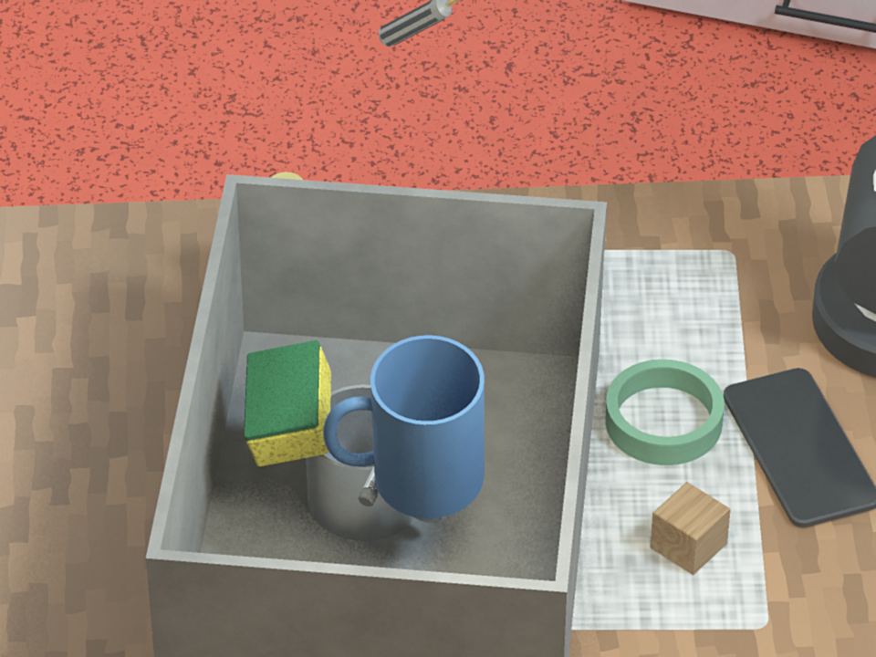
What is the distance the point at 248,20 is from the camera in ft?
14.261

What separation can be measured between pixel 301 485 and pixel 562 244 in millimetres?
280

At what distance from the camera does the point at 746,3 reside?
14.112 ft

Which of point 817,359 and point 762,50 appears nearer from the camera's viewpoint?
point 817,359

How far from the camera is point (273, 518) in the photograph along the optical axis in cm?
280.1

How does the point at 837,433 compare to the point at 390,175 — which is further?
the point at 390,175

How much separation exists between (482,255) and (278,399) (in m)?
0.227

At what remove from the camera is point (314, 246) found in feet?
9.401

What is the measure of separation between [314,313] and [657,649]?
42.2cm

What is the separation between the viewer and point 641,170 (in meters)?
4.163

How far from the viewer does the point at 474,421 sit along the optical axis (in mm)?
2620

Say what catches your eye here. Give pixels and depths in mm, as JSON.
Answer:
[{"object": "phone", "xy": [800, 447], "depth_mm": 2848}, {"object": "mug", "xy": [422, 426], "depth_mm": 2595}]

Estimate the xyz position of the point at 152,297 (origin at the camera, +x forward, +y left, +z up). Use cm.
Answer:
(297.5, 23.6, 2.5)

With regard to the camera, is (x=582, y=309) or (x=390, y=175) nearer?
(x=582, y=309)

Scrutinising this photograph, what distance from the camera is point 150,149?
4186 millimetres

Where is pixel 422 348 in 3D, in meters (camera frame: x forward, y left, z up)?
(2.651, 0.012, -0.014)

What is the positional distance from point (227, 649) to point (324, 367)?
26.2 cm

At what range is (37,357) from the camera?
9.603 ft
